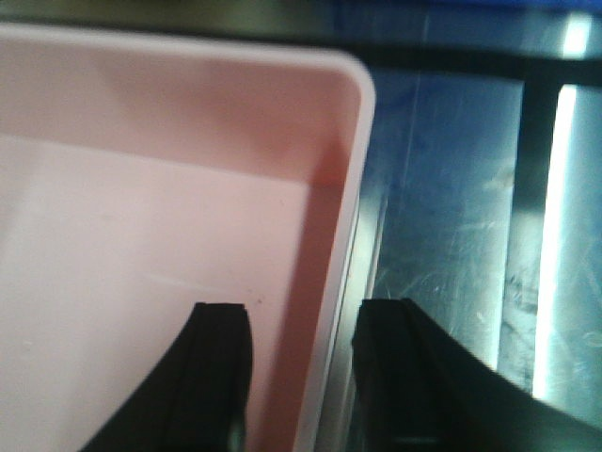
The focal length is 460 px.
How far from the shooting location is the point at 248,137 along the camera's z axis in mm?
211

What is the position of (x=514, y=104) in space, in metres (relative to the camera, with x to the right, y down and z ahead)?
(0.112, -0.055, 0.247)

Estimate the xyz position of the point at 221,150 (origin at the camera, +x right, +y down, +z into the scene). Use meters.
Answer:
(-0.040, -0.030, 0.232)

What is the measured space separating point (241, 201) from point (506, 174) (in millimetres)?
137

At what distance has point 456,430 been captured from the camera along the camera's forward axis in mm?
67

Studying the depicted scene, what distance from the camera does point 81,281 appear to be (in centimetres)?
25.2

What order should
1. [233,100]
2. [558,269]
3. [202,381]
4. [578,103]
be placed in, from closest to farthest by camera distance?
1. [202,381]
2. [233,100]
3. [558,269]
4. [578,103]

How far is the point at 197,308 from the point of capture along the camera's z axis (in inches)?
4.07

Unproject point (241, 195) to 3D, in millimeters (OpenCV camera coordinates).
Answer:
(-32, -8, 250)

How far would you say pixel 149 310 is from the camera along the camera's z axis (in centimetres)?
24.2

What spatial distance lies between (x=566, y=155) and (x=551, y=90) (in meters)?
0.04

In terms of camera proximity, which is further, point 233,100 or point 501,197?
point 501,197

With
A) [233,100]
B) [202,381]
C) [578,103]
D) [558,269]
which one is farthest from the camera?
[578,103]

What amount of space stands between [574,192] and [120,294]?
0.770 feet

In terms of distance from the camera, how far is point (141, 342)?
0.24 meters

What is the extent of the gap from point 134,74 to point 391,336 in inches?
5.65

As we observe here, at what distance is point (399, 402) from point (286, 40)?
0.24 m

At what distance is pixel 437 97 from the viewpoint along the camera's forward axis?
0.25 meters

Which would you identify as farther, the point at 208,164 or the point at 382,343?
the point at 208,164

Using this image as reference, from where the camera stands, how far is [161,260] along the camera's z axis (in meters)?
0.25

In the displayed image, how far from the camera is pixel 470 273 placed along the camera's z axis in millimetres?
228

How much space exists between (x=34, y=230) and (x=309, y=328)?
0.17 meters
